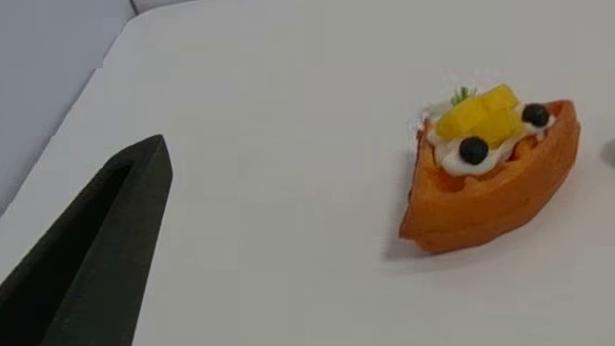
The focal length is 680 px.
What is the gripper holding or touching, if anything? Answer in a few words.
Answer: Nothing that can be seen
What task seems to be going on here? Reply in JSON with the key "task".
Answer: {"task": "seems to be reaching for a waffle-like piece on a white surface"}
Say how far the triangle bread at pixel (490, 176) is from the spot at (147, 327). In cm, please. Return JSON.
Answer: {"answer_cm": 17.5}
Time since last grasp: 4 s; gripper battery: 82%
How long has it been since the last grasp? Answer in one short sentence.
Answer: It has been 4 seconds since the last grasp.
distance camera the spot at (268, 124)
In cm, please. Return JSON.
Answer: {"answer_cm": 45.0}
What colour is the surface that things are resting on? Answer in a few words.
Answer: White or light grey
